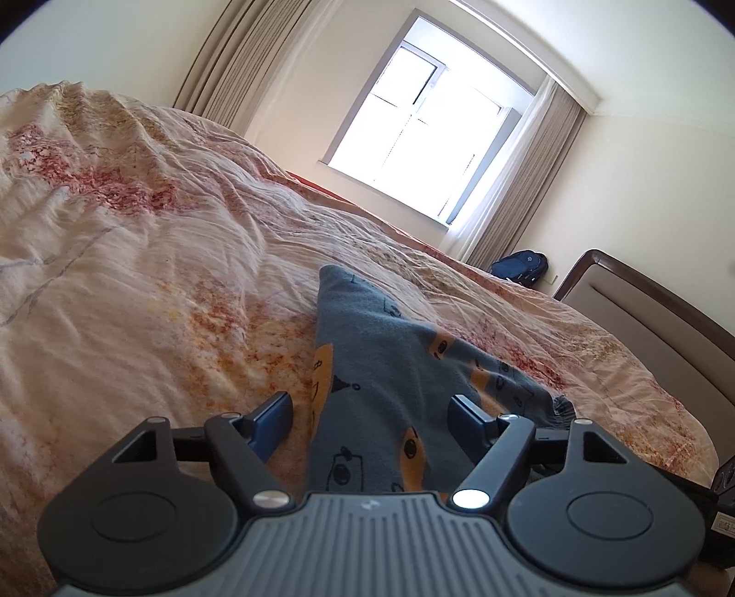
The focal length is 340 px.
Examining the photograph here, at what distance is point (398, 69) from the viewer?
2778 mm

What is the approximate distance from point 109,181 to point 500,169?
9.896 ft

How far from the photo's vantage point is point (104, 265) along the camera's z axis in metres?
0.15

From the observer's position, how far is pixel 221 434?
0.279 feet

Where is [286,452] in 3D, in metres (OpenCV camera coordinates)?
(-0.035, 0.054, 0.129)

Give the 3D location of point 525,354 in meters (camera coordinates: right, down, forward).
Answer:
(0.211, 0.049, 0.432)

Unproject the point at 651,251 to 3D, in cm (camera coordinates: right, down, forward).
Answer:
(174.0, -41.8, 155.7)

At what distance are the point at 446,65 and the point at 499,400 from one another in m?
3.76

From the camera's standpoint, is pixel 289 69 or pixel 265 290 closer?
pixel 265 290

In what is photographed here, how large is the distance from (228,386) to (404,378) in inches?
3.38

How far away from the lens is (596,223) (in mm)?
2071

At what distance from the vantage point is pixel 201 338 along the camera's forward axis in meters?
0.15

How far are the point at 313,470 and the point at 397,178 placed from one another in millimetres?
3535

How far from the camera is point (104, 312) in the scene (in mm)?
124

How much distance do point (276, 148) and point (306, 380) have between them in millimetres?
2731

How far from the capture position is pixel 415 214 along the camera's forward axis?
291.4cm

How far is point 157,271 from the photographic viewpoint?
17.3 centimetres

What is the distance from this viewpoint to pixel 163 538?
0.04 metres

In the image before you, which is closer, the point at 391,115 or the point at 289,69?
the point at 289,69

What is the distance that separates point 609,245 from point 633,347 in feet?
2.98

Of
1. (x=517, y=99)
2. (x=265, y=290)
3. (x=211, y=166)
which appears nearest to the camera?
(x=265, y=290)

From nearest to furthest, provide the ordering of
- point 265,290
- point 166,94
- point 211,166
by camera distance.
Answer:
1. point 265,290
2. point 211,166
3. point 166,94

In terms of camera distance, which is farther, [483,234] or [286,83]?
[483,234]
